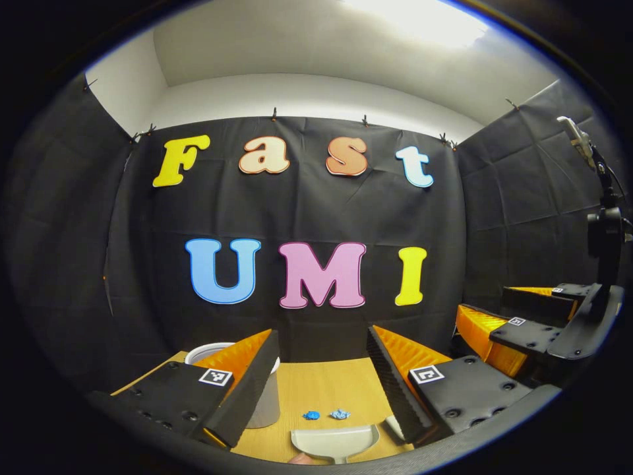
straight-line distance the spot at (258, 348) to the desktop at (326, 388):
642 mm
straight-line distance the spot at (217, 308) to the spot at (192, 233):
344 mm
straight-line distance the spot at (386, 340) to the spot at (395, 350):
15 mm
straight-line distance the spot at (166, 338) to the spot at (176, 168):
879 mm
the spot at (258, 348) depth (from camera):
109 mm
the spot at (192, 233) distance from viewpoint:
731 mm
the desktop at (326, 388) compared to the spot at (217, 308), nearer:
the desktop at (326, 388)
